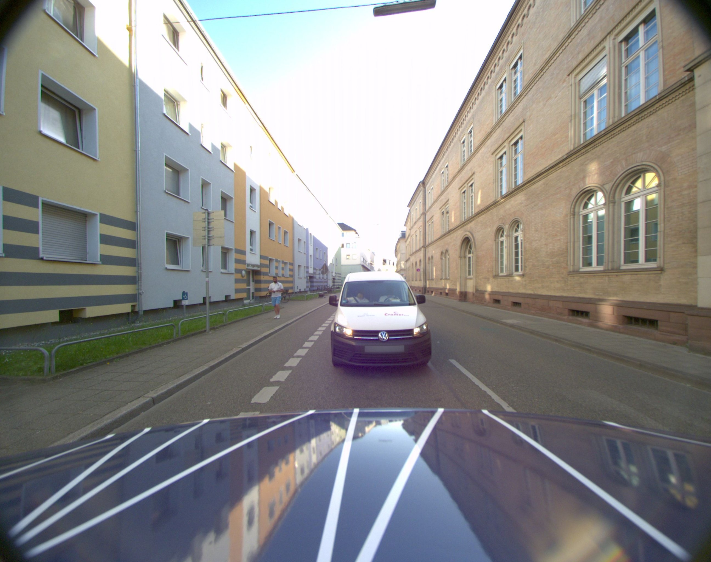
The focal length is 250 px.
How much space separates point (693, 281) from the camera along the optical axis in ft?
17.7

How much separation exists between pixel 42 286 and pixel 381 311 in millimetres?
7467

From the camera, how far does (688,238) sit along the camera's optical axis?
549 cm

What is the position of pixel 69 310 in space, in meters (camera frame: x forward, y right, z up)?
(6.03, -6.94, -0.65)

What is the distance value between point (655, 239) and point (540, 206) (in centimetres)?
448

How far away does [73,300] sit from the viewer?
20.1 ft

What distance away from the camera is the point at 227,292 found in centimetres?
1289

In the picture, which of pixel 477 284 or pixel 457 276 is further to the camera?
pixel 457 276

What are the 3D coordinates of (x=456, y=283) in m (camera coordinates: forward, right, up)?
(20.41, 8.12, -0.01)

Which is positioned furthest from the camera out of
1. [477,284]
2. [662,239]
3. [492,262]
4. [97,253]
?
[477,284]

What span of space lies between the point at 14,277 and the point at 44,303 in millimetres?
740

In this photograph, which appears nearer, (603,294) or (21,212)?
(21,212)

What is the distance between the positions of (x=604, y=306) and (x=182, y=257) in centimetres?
1485

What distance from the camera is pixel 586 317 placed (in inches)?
330

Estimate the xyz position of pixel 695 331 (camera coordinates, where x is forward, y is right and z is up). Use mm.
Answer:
(5034, 6822, -962)

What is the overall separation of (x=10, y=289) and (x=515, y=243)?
55.0 ft

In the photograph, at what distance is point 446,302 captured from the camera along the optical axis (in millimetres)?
18924

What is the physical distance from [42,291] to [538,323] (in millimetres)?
14314

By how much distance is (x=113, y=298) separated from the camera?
715 centimetres

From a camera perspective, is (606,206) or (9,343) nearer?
(9,343)

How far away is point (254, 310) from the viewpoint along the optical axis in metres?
12.3

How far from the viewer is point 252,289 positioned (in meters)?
16.6

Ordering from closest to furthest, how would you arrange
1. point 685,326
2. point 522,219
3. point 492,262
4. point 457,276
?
point 685,326 → point 522,219 → point 492,262 → point 457,276
